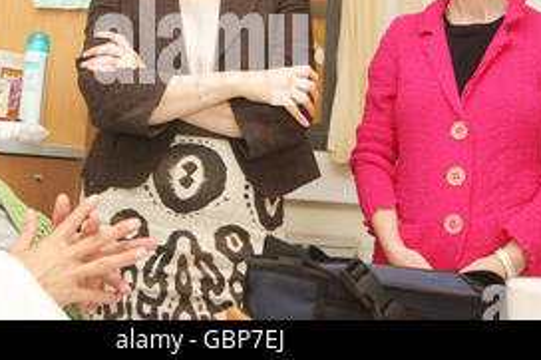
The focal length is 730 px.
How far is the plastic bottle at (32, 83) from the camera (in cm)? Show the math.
Endpoints: (39, 31), (29, 124)
Real span: about 25.5 cm
Span in pixels = sqrt((39 - 29)^2 + (124 - 31)^2) = 94 px
Depth = focal length * real span / span in pixels = 730 * 25.5 / 94 = 198.0 cm
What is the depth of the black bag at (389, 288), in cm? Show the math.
Endpoints: (244, 280), (504, 280)
Real span: about 26.5 cm
Span in pixels = 504 - 244 = 260 px
Depth = focal length * real span / span in pixels = 730 * 26.5 / 260 = 74.4 cm
